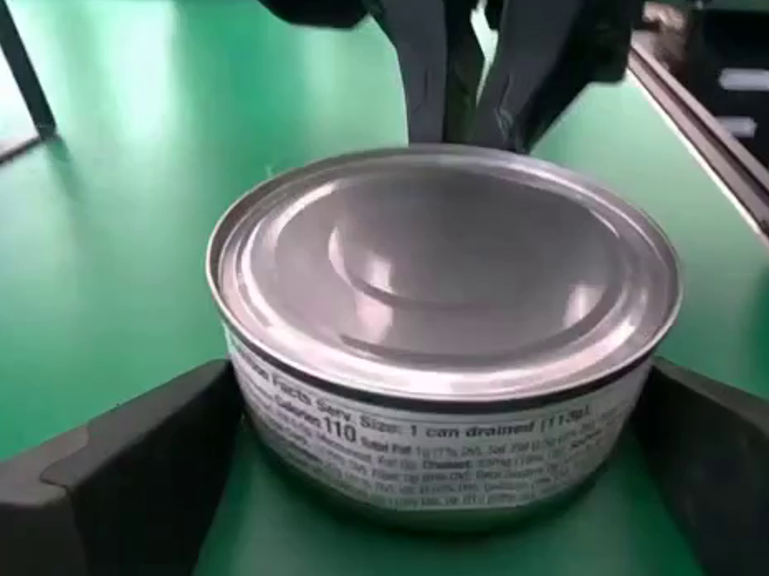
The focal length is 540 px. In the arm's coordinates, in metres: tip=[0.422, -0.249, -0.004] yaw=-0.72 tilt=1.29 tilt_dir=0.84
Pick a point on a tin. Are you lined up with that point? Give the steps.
Tin: at (445, 320)
Spot straight below the gripper: (437, 378)
Gap right in the picture ≈ -0.003 m
Gap up in the picture ≈ -0.018 m, ignoring height (the point only appears above the landing spot because of the viewpoint)
Picture right, in the arm's axes = (cos(yaw), sin(yaw)) = (cos(-0.72), sin(-0.72)) = (0.752, -0.659)
Picture up, in the arm's axes = (-sin(yaw), cos(yaw)) = (0.659, 0.752)
Move = gap right × picture right + gap up × picture up = -0.003 × (0.752, -0.659) + (-0.018) × (0.659, 0.752) = (-0.014, -0.012) m
New position = tip + move = (0.422, -0.249) + (-0.014, -0.012) = (0.408, -0.261) m
Distance to move = √((-0.014)² + (-0.012)²) = 0.018 m
Lined up (within 0.02 m)? 0.018 < 0.02, so yes
